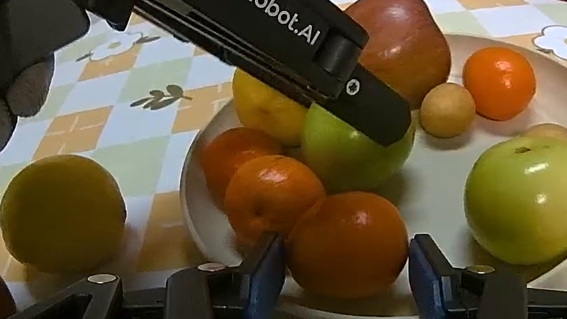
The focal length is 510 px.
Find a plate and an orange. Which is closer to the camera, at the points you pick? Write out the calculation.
Plate: pixel (427, 192), depth ~ 21.7 cm
Orange: pixel (348, 246), depth ~ 13.4 cm
Compare the depths: 13.4 < 21.7
Closer to the camera: orange
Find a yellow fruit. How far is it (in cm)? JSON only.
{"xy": [62, 210], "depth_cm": 18.4}
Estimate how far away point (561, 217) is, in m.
0.152
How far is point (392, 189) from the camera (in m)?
0.221
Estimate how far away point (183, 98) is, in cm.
33.0
